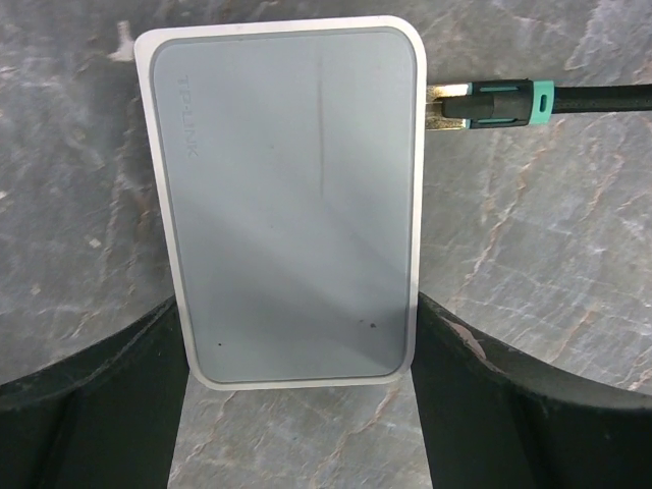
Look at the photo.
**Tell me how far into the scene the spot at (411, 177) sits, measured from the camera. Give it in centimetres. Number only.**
11.6

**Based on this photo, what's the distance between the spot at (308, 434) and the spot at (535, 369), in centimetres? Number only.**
12.0

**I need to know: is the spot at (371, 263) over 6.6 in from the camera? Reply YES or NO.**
NO.

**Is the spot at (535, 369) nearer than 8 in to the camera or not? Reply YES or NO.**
YES.

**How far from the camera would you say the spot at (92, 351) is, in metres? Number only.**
0.092

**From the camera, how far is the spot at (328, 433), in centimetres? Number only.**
18.2

